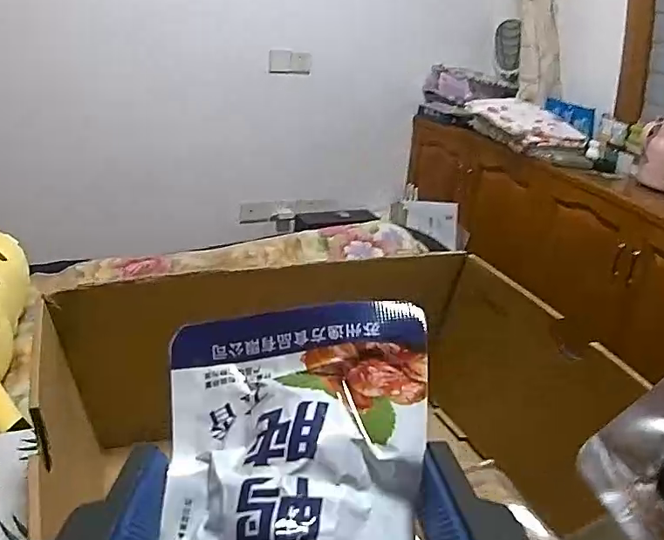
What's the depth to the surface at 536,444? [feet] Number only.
1.1
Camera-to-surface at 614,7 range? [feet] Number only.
5.5
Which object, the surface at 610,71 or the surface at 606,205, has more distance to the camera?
surface at 610,71
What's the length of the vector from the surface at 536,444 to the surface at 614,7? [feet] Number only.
6.6
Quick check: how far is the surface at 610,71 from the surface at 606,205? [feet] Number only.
2.3
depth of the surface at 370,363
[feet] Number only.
0.4
